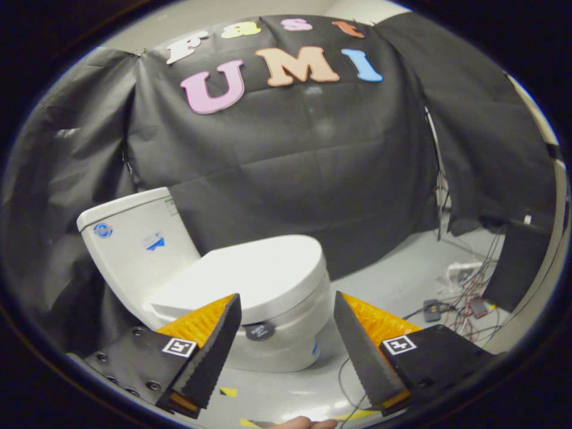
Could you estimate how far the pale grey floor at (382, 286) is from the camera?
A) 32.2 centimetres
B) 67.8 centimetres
B
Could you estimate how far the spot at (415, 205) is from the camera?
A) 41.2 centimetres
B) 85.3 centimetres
B
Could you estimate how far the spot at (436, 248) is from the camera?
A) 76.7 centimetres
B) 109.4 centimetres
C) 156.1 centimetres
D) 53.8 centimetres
A
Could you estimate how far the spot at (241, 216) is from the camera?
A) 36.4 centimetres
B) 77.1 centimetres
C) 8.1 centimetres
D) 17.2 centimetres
B
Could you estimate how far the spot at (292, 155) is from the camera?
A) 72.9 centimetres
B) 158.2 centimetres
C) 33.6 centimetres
A
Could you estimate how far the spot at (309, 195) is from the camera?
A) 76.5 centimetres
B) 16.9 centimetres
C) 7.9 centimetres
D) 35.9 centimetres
A
